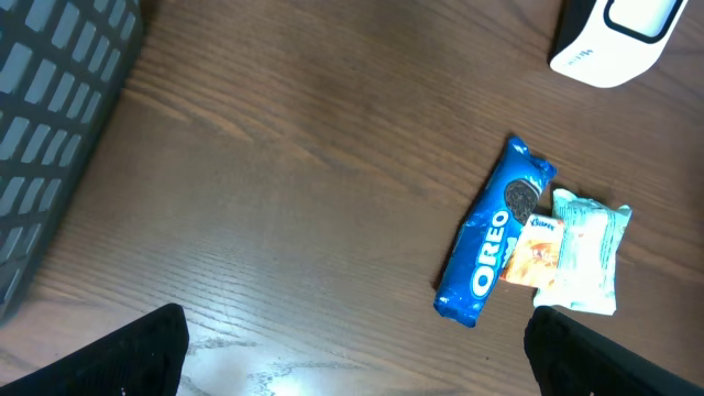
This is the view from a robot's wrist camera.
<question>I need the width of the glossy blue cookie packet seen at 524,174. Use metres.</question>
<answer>0.051 metres</answer>
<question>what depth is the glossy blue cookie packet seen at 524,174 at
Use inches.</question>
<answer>14.1 inches</answer>
